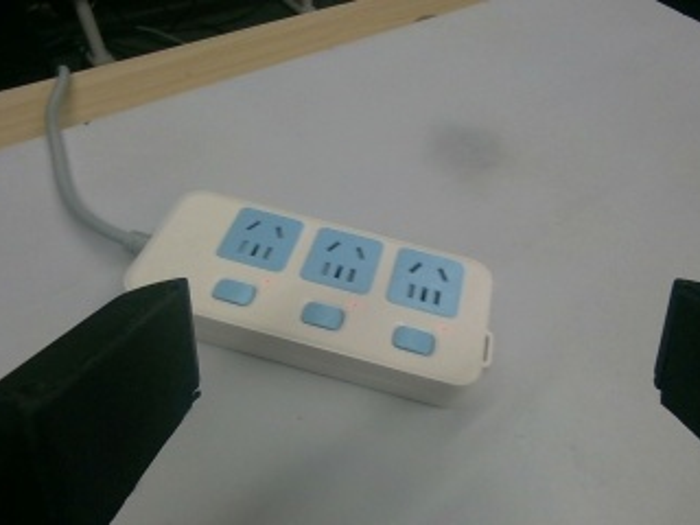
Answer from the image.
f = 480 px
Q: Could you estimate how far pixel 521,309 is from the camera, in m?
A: 0.260 m
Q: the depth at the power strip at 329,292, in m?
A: 0.223 m
